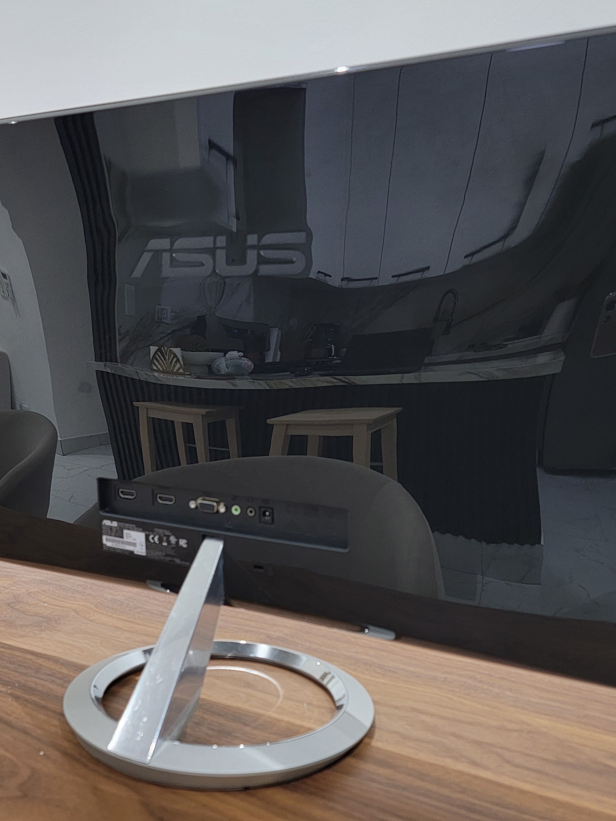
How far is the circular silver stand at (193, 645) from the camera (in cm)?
58.7
